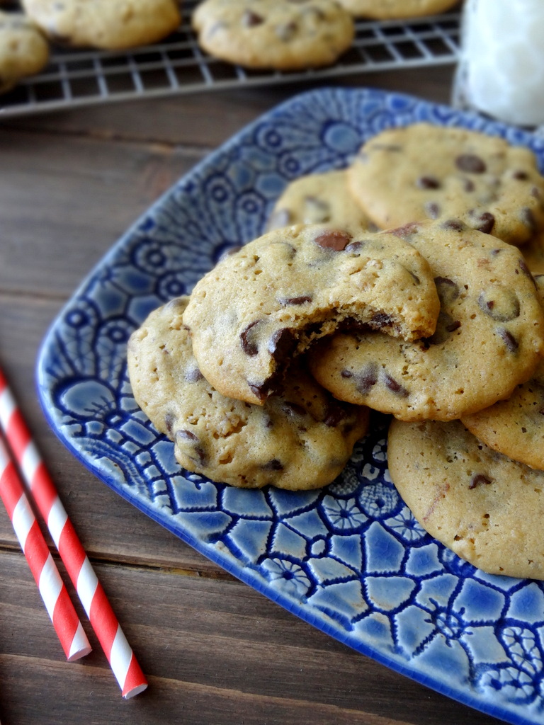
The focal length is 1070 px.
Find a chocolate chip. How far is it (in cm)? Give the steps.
Pixel: (499, 304)
Edge pixels: (478, 298), (518, 310)
Size in pixels = √((518 − 478)² + (310 − 298)²) = 42 px
Real size ≈ 1.1 cm
Distance = focal length × real size ÷ size in pixels = 1070 × 1.1 ÷ 42 = 28.0 cm
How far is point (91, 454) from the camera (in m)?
0.307
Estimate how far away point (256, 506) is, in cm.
30.1
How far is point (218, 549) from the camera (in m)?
0.288
